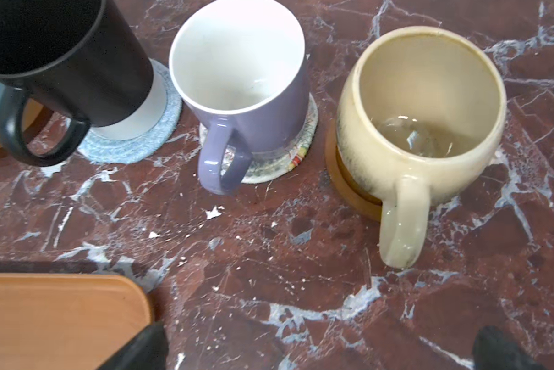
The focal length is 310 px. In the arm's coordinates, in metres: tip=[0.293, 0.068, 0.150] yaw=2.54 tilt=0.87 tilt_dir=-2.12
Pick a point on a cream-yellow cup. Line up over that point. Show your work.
Cream-yellow cup: at (420, 112)
Spot straight below the gripper: (326, 318)
Error right in the picture: about 0.080 m
Error up in the picture: about 0.138 m
Picture right, in the arm's axes = (cos(yaw), sin(yaw)) = (cos(2.54), sin(2.54)) = (-0.824, 0.566)
Picture up, in the arm's axes = (-sin(yaw), cos(yaw)) = (-0.566, -0.824)
Move = error right * picture right + error up * picture up = 0.080 * (-0.824, 0.566) + 0.138 * (-0.566, -0.824) = (-0.144, -0.068) m
Goal = tip + move = (0.293, 0.068) + (-0.144, -0.068) = (0.149, 0.000) m
Distance to move = sqrt((-0.144)^2 + (-0.068)^2) = 0.159 m
Lined up to begin with (within 0.02 m)? 0.159 >= 0.02, so no
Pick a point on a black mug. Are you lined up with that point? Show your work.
Black mug: at (48, 36)
Spot straight below the gripper: (326, 318)
Error right in the picture: about -0.205 m
Error up in the picture: about 0.187 m
Picture right, in the arm's axes = (cos(yaw), sin(yaw)) = (cos(2.54), sin(2.54)) = (-0.824, 0.566)
Picture up, in the arm's axes = (-sin(yaw), cos(yaw)) = (-0.566, -0.824)
Move = error right * picture right + error up * picture up = -0.205 * (-0.824, 0.566) + 0.187 * (-0.566, -0.824) = (0.063, -0.270) m
Goal = tip + move = (0.293, 0.068) + (0.063, -0.270) = (0.356, -0.202) m
Distance to move = sqrt(0.063^2 + (-0.270)^2) = 0.277 m
Lined up (within 0.02 m)? 0.277 >= 0.02, so no
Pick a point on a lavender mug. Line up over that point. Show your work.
Lavender mug: at (228, 61)
Spot straight below the gripper: (326, 318)
Error right in the picture: about -0.072 m
Error up in the picture: about 0.175 m
Picture right, in the arm's axes = (cos(yaw), sin(yaw)) = (cos(2.54), sin(2.54)) = (-0.824, 0.566)
Picture up, in the arm's axes = (-sin(yaw), cos(yaw)) = (-0.566, -0.824)
Move = error right * picture right + error up * picture up = -0.072 * (-0.824, 0.566) + 0.175 * (-0.566, -0.824) = (-0.040, -0.185) m
Goal = tip + move = (0.293, 0.068) + (-0.040, -0.185) = (0.253, -0.117) m
Distance to move = sqrt((-0.040)^2 + (-0.185)^2) = 0.189 m
Lined up to begin with (within 0.02 m)? 0.189 >= 0.02, so no
